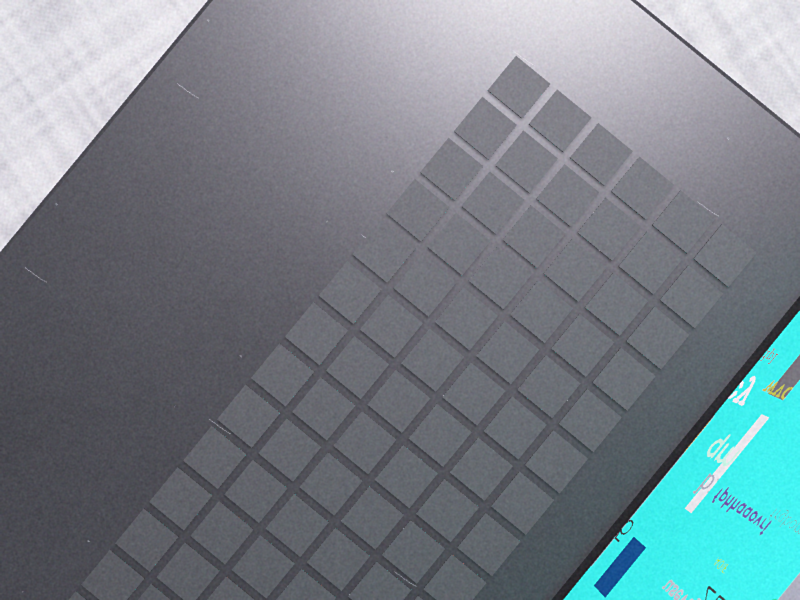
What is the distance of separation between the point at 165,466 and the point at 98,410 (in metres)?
0.031

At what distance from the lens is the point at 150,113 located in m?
0.479

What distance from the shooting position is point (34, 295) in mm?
478

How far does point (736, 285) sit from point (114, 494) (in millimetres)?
234

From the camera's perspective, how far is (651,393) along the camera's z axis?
477mm

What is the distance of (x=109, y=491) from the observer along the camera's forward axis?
1.564 feet

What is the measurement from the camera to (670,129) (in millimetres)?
478

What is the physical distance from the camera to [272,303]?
478mm

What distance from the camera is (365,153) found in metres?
0.478

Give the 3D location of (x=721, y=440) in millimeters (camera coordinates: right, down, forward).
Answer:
(109, 47, 452)

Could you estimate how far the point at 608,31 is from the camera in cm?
47.9

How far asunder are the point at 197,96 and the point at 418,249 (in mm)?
96

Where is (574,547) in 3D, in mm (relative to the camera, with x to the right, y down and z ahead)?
(62, 88, 476)

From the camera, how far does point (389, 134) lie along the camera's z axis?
0.478m

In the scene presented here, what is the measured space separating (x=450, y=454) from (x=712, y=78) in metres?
0.164

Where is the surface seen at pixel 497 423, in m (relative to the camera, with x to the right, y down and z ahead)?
(0.035, 0.044, 0.476)

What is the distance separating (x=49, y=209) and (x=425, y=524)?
0.575 ft

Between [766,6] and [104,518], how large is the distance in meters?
0.304
